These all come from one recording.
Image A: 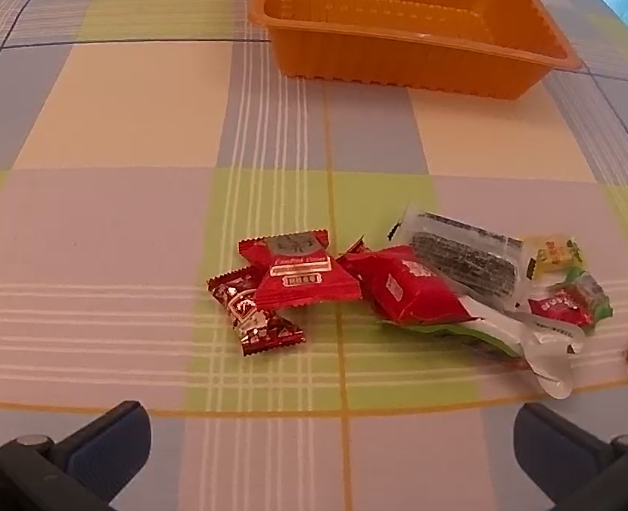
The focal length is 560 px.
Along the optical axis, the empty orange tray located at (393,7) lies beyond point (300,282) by 10.5 inches.
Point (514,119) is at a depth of 17.7 inches.
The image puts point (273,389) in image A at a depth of 10.7 inches.
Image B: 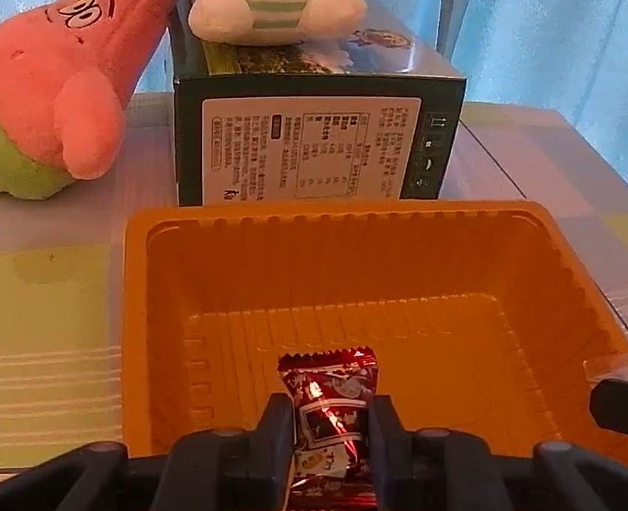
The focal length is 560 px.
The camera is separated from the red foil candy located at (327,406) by 5.7 inches.
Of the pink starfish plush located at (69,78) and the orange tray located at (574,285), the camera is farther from the pink starfish plush.
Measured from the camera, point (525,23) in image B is 26.1 inches away.
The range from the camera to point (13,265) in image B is 14.3 inches.
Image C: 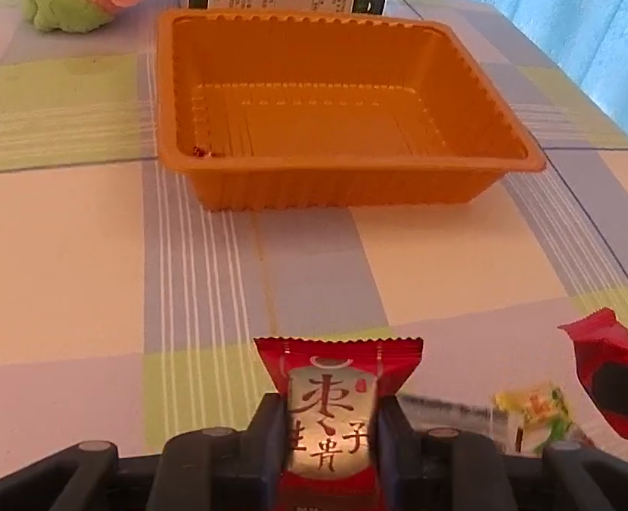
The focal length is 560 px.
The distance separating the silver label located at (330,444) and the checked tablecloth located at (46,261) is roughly 10.5 inches.
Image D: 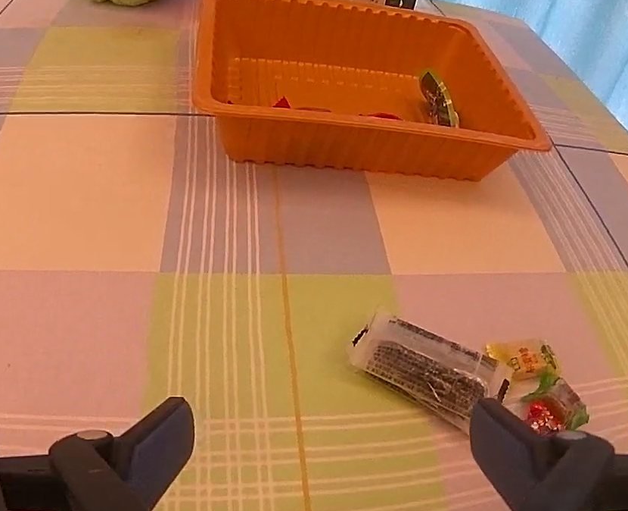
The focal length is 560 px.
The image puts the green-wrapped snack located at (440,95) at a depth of 18.9 inches.
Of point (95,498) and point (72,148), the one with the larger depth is point (72,148).
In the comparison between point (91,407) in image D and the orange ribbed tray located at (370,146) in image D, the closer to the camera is point (91,407) in image D.
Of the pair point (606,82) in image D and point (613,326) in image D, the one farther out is point (606,82) in image D.
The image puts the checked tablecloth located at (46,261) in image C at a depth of 13.2 inches.
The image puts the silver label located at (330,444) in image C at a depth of 5.4 inches.
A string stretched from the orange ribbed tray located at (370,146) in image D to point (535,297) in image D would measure 6.3 inches.
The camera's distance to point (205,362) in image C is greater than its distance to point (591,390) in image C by 4.4 inches.
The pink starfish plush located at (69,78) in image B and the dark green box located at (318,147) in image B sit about 7.5 inches from each other.
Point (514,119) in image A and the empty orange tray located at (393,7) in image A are 7.6 inches apart.
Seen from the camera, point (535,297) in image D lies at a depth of 14.8 inches.
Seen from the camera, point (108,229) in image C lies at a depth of 14.2 inches.
